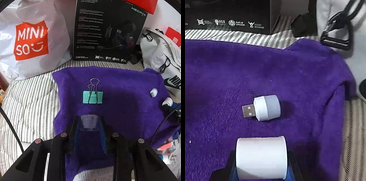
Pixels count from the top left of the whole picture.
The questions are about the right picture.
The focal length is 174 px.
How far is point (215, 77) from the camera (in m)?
0.21
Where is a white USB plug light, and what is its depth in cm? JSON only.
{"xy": [262, 108], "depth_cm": 15.9}
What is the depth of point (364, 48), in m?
0.13
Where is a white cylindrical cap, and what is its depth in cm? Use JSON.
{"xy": [262, 158], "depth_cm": 10.1}
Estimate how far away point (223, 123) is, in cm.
17.3
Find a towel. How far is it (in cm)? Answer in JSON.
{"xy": [197, 108], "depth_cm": 18.4}
